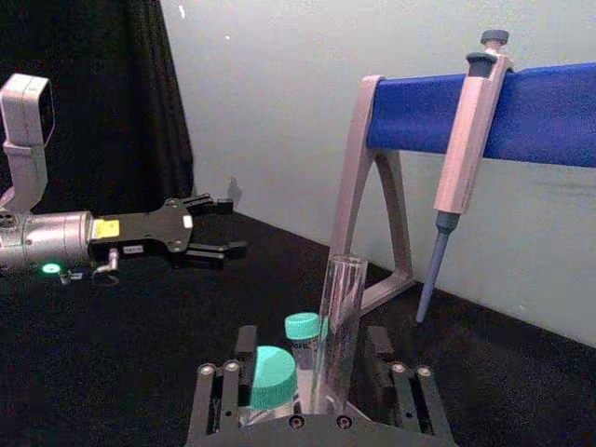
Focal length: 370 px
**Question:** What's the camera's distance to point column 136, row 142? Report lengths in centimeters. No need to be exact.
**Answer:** about 95 centimetres

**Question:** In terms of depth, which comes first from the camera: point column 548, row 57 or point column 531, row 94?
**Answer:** point column 531, row 94

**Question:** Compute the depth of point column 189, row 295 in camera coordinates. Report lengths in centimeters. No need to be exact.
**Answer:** about 51 centimetres

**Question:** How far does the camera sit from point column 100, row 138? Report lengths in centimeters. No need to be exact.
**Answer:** about 89 centimetres

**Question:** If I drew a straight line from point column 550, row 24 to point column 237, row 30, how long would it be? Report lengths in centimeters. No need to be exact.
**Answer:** about 53 centimetres

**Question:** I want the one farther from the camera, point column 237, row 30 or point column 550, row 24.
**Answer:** point column 237, row 30

